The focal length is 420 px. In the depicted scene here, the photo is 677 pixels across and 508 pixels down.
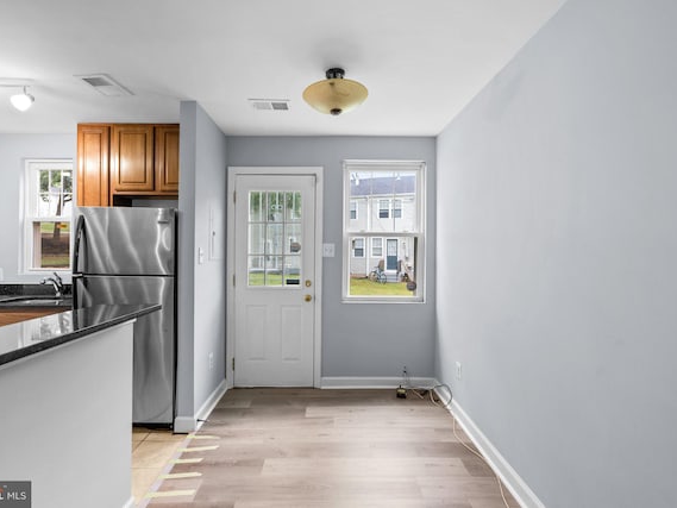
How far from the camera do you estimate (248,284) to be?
4.23 m

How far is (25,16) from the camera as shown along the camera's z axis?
2069mm

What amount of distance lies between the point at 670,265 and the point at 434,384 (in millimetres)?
3064

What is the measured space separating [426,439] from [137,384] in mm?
2211

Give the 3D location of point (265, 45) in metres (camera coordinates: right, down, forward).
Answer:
(-0.41, -1.18, 2.39)

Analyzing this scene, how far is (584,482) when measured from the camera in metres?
1.79

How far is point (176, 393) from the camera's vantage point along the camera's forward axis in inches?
128

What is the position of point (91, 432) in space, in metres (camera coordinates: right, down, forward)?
(-1.03, 0.75, 1.75)

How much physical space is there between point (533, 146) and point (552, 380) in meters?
1.19

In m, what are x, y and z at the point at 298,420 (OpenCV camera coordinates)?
(-0.33, 1.34, 3.42)

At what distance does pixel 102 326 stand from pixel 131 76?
193 cm

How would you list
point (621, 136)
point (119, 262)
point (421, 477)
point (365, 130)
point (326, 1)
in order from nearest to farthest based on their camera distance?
point (621, 136) → point (326, 1) → point (421, 477) → point (119, 262) → point (365, 130)

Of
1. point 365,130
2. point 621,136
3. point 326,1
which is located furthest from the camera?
point 365,130

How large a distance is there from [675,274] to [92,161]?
4193 mm

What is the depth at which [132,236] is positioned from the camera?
320 cm

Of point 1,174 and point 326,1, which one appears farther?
point 1,174

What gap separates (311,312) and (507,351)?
2114mm

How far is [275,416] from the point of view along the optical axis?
138 inches

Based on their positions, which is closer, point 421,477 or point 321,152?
point 421,477

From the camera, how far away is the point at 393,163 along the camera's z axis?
428 centimetres

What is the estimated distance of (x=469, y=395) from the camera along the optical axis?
10.6 feet

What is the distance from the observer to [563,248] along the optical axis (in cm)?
198

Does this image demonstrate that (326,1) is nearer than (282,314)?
Yes
